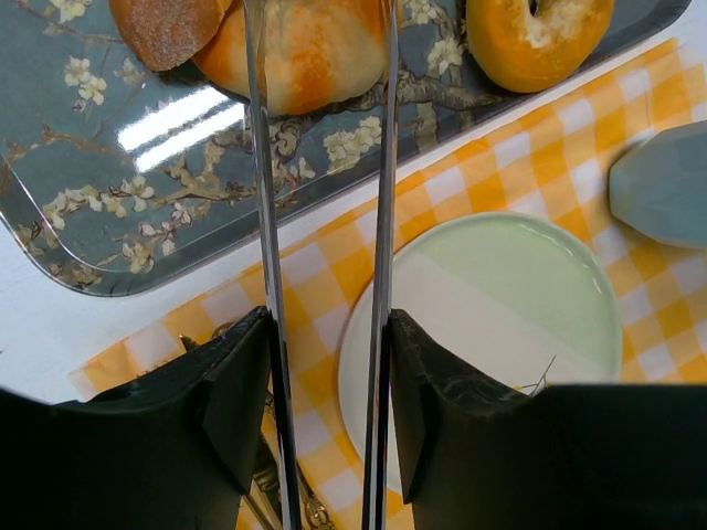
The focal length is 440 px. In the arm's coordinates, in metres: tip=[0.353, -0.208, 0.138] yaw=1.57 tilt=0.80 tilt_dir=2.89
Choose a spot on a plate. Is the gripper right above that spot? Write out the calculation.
Plate: pixel (484, 276)
Going straight down, the gripper lands at: (289, 276)
Error right in the picture: about 0.128 m
Error up in the picture: about -0.004 m
Picture right, in the arm's axes = (cos(yaw), sin(yaw)) = (cos(1.57), sin(1.57)) = (0.001, 1.000)
Picture up, in the arm's axes = (-sin(yaw), cos(yaw)) = (-1.000, 0.001)
Move = error right * picture right + error up * picture up = 0.128 * (0.001, 1.000) + (-0.004) * (-1.000, 0.001) = (0.004, 0.128) m
Goal = tip + move = (0.353, -0.208) + (0.004, 0.128) = (0.357, -0.080) m
Length of the move = sqrt(0.004^2 + 0.128^2) = 0.128 m
Lined up (within 0.02 m)? 0.128 >= 0.02, so no
